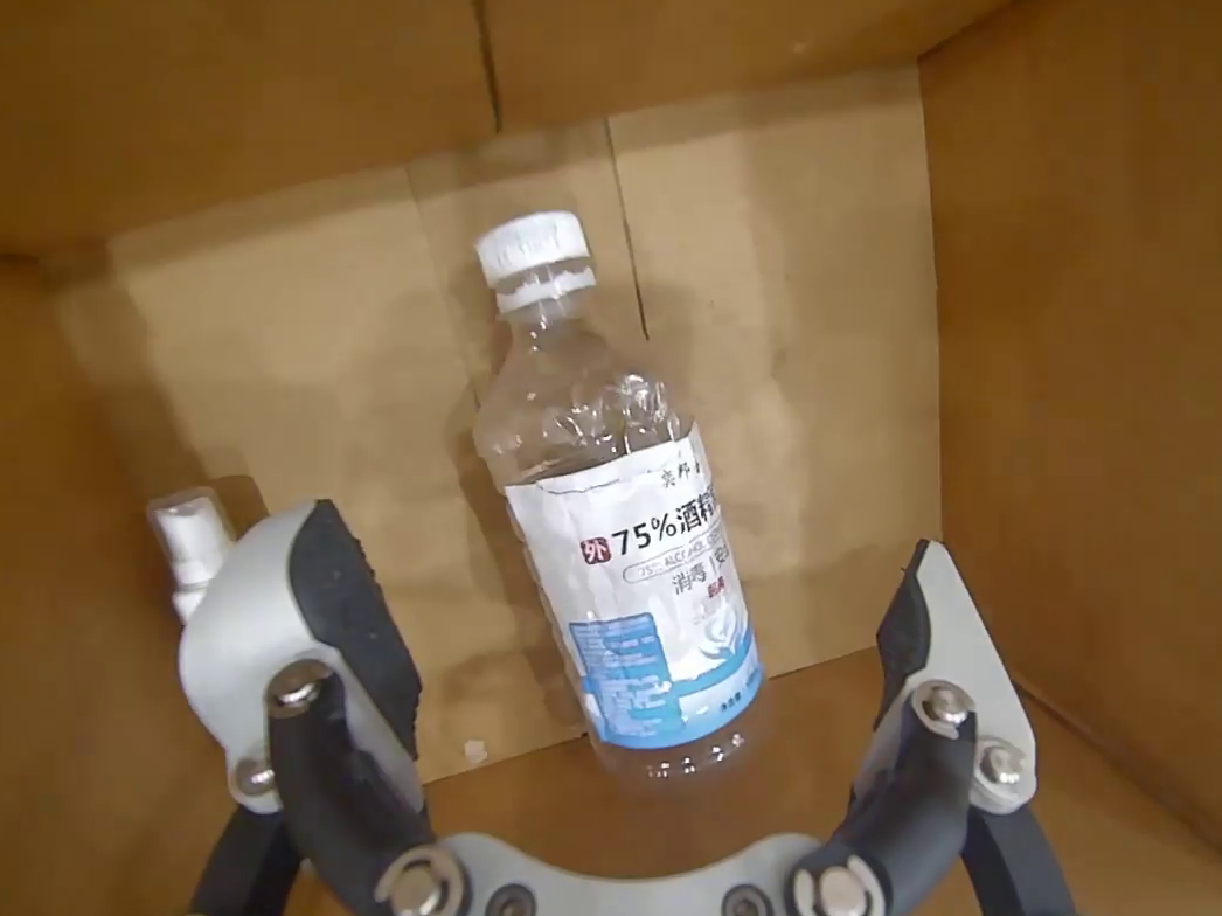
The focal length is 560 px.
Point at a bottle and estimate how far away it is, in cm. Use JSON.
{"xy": [590, 450], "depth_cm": 15.4}
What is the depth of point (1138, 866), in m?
0.14
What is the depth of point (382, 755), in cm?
8.2
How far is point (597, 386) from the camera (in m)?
0.16
